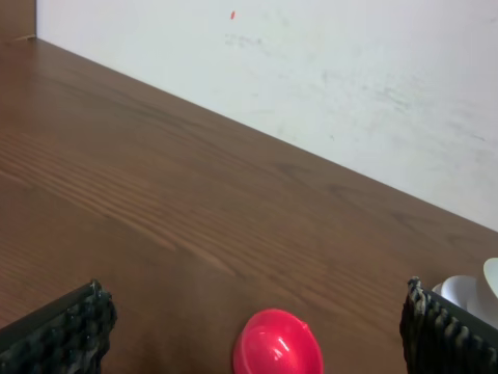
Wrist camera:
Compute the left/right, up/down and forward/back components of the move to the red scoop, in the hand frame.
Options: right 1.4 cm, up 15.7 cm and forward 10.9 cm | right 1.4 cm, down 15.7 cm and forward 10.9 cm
right 1.4 cm, down 15.7 cm and forward 10.9 cm
